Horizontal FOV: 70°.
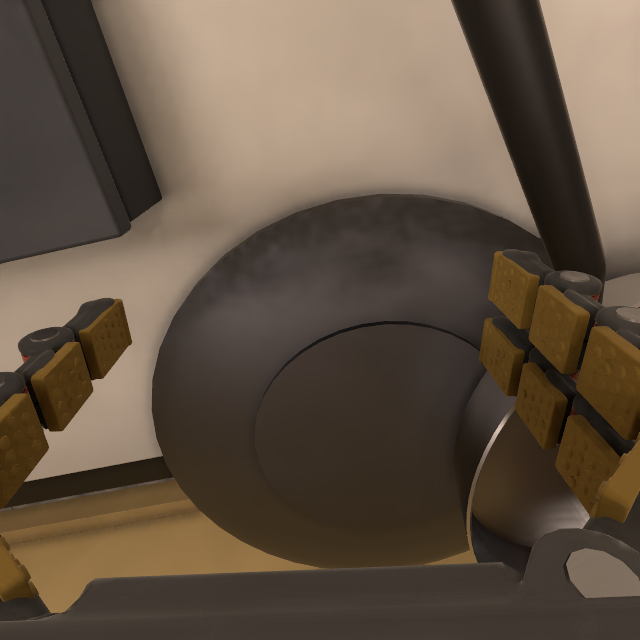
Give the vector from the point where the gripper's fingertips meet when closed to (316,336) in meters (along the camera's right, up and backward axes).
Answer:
(0.003, -0.012, -0.092)

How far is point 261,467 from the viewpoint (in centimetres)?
30.4

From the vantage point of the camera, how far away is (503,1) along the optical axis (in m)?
0.126

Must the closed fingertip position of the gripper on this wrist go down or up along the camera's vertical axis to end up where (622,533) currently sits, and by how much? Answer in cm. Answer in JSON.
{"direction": "down", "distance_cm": 3.2}

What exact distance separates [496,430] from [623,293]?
0.305 feet

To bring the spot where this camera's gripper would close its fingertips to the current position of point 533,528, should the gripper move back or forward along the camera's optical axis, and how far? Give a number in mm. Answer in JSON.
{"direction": "forward", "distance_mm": 154}

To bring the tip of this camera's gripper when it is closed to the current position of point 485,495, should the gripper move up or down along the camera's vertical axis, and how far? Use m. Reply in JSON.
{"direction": "down", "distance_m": 0.119}

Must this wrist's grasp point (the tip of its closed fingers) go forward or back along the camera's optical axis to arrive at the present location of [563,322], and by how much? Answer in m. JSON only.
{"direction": "back", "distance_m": 0.050}

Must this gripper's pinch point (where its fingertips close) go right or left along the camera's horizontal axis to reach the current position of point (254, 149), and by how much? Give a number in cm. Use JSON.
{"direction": "left", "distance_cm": 2.9}

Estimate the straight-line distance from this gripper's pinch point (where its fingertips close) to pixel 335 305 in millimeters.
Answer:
86

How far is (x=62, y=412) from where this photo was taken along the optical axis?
12.5 cm

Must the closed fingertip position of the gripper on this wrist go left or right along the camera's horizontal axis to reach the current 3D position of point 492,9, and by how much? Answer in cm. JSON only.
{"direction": "right", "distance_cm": 5.3}

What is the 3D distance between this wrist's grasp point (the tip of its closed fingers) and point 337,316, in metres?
0.088

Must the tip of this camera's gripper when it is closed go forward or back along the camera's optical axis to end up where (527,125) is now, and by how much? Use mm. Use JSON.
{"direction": "back", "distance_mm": 21}

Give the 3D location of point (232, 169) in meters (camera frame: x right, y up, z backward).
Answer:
(-0.046, 0.078, -0.236)

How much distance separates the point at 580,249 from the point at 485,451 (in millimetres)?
109

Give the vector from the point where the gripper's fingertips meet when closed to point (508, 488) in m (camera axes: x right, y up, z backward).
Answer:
(0.130, -0.115, -0.134)

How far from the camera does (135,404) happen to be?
30.0cm

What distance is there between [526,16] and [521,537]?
0.322 m

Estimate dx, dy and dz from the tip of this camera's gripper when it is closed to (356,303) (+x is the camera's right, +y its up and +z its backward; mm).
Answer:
(25, 7, -84)
